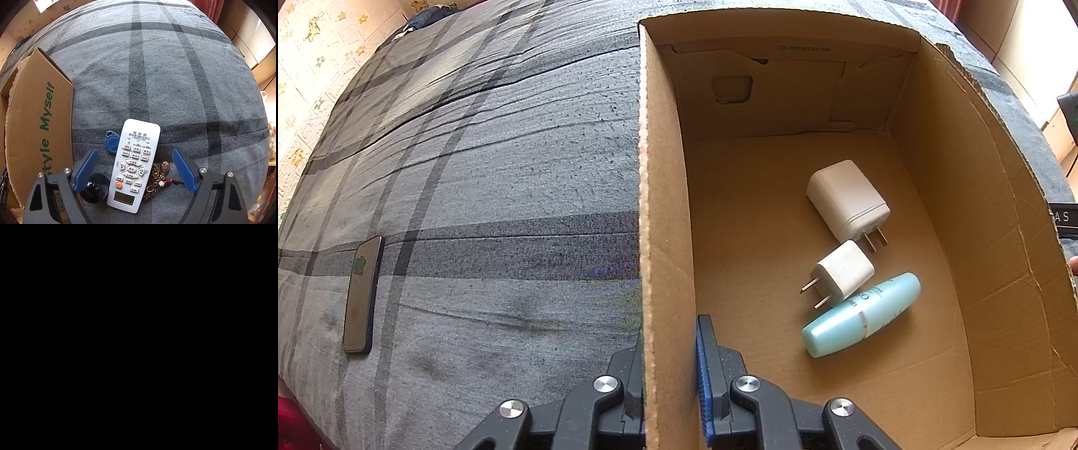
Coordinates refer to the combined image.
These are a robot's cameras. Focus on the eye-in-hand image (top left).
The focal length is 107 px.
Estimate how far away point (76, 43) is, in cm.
21.1
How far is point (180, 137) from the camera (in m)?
0.140
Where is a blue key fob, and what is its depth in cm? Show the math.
Position in the image: (111, 142)
Opposite edges: (108, 152), (113, 131)
Span in pixels = sqrt((113 - 108)^2 + (152 - 131)^2) = 22 px
Real span ≈ 3.1 cm
Depth = focal length * real span / span in pixels = 107 * 3.1 / 22 = 15.1 cm
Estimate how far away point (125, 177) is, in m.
0.122
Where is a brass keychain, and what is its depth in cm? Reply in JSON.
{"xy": [158, 173], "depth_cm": 13.0}
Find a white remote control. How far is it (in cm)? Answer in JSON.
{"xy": [134, 163], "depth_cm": 12.2}
